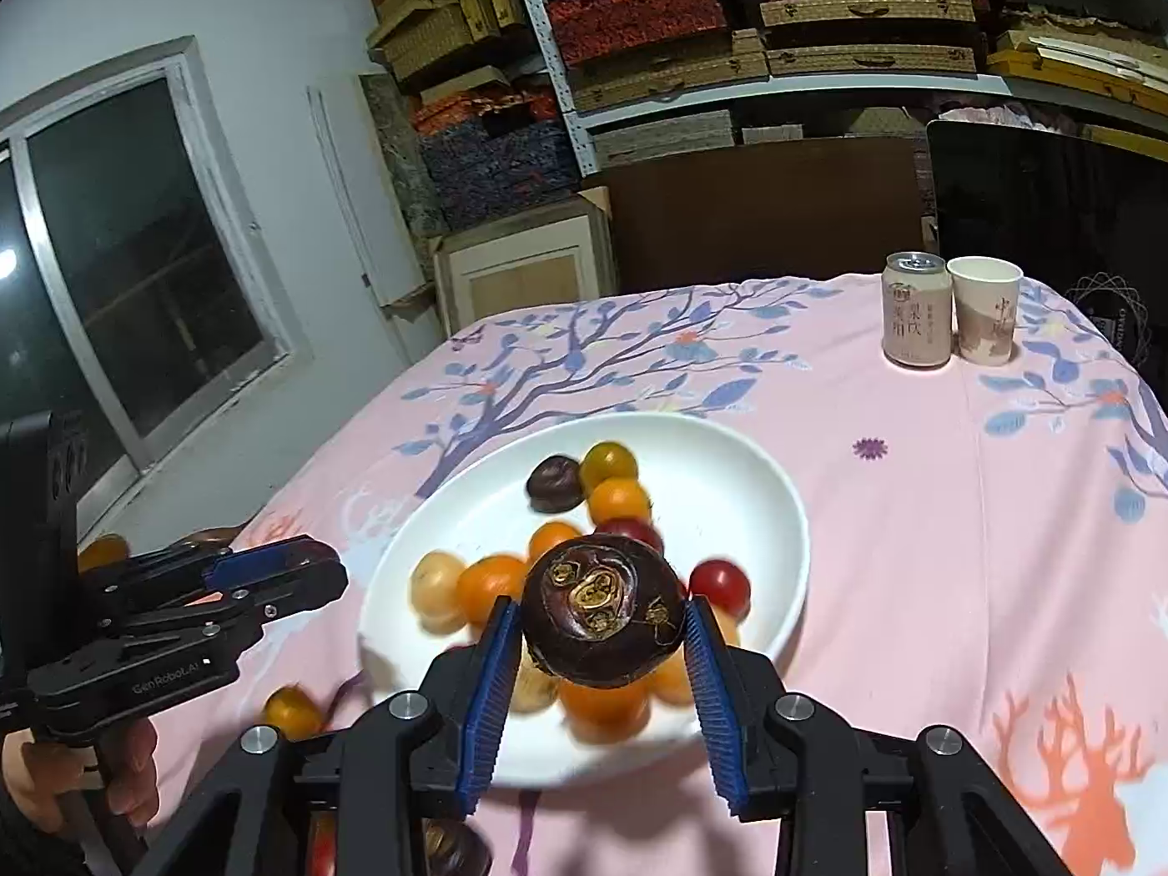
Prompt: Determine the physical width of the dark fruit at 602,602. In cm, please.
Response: About 3.7 centimetres.

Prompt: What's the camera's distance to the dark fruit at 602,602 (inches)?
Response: About 4.4 inches.

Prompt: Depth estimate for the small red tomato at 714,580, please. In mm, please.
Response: About 231 millimetres.

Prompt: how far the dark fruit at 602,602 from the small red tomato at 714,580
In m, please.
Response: About 0.131 metres.

